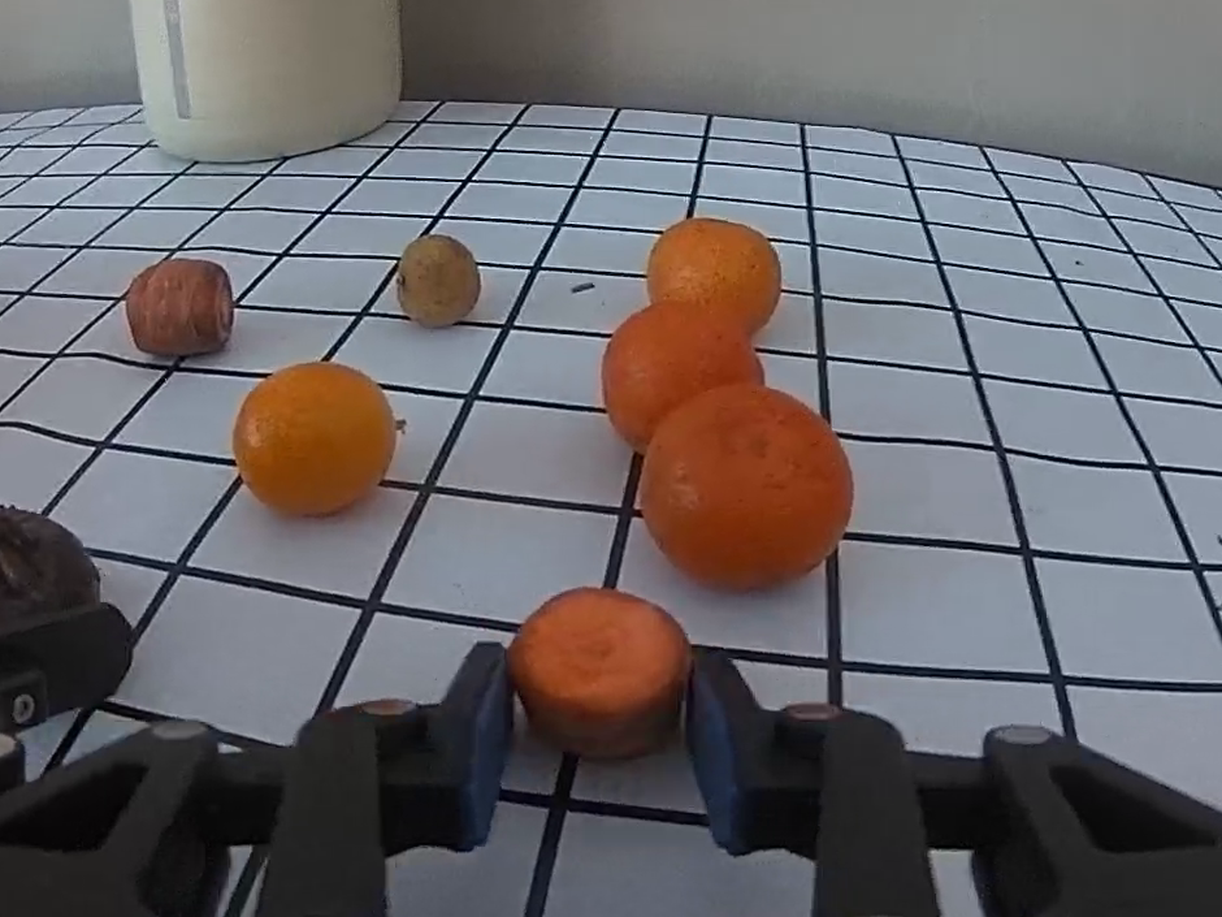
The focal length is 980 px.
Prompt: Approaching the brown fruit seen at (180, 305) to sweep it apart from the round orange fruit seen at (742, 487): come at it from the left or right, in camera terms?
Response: right

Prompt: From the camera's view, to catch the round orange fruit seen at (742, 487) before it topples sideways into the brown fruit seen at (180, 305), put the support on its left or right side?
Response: left

